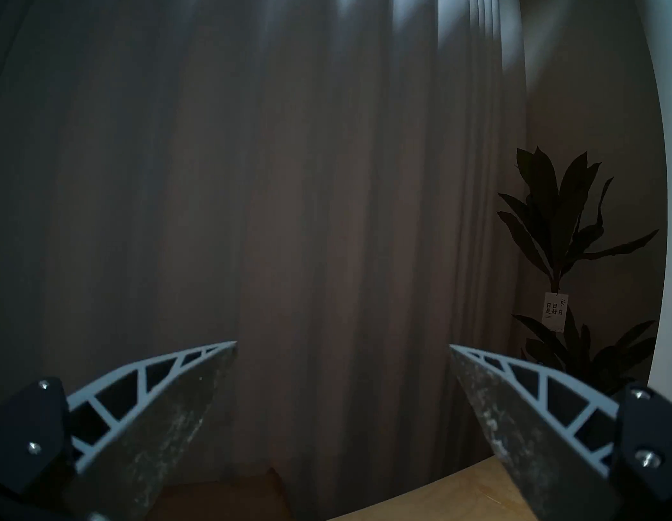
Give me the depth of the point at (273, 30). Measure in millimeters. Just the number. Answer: 847
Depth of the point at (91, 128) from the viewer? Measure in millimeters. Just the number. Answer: 648
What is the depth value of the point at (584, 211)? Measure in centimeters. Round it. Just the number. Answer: 115
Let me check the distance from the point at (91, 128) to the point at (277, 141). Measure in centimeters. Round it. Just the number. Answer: 46
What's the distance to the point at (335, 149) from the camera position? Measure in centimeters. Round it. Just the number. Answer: 91
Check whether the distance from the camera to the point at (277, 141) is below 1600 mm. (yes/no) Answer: Yes.
